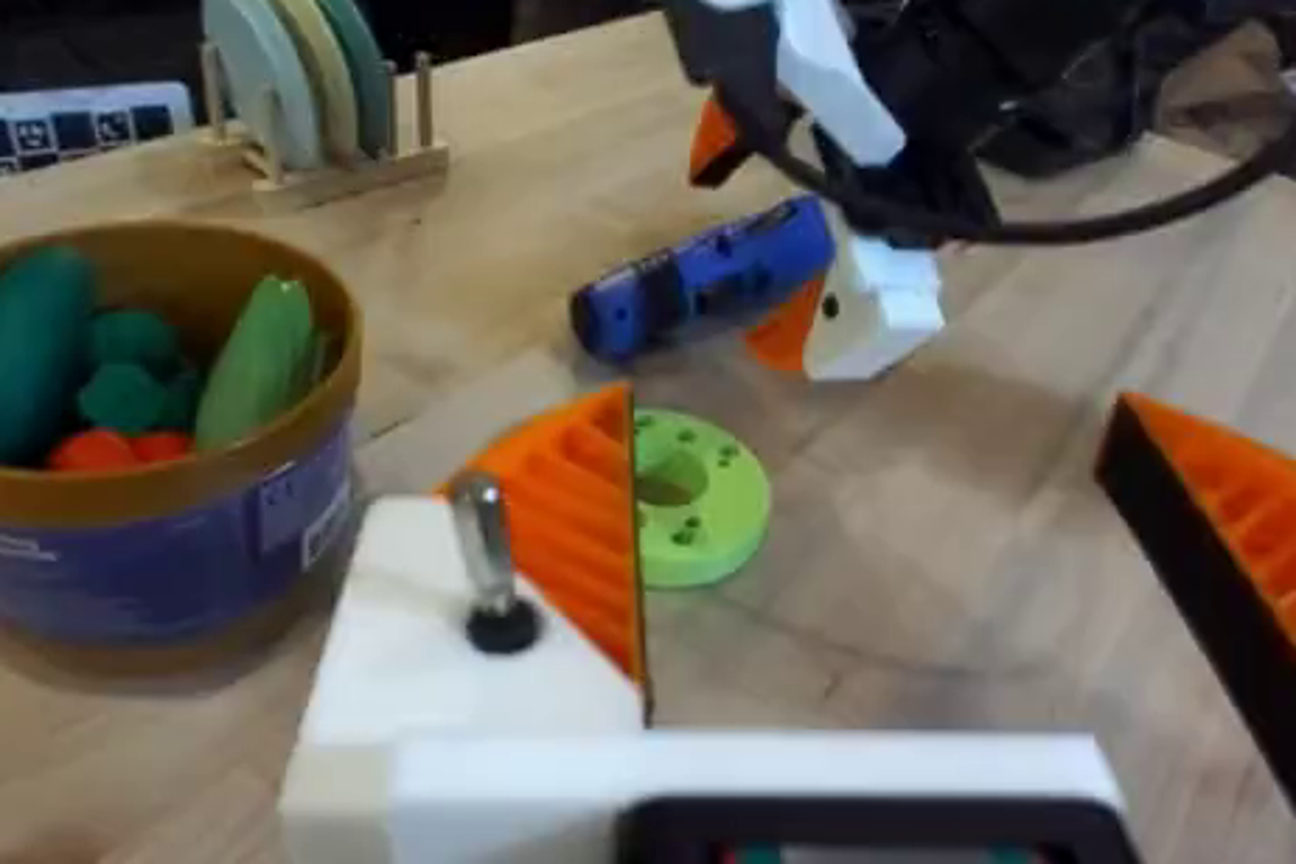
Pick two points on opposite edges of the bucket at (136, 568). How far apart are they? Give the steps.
True span ≈ 15.5 cm
Opposite edges: (112, 225), (112, 671)
Span in pixels = 671 - 225 = 446 px
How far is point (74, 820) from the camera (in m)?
0.29
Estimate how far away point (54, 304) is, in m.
0.34
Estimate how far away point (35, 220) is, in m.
0.55
